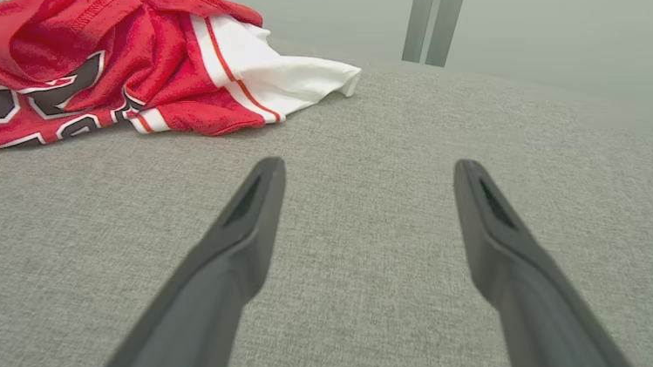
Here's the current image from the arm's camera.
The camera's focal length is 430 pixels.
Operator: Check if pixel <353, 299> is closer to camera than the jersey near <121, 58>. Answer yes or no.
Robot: yes
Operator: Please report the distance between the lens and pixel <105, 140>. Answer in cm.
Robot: 28.5 cm
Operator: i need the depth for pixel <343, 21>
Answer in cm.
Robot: 71.3 cm
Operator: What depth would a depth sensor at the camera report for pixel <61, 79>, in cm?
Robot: 28.2 cm
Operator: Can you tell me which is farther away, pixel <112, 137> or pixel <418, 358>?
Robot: pixel <112, 137>
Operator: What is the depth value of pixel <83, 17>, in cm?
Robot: 27.4 cm
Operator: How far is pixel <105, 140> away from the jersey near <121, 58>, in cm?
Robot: 5.7 cm
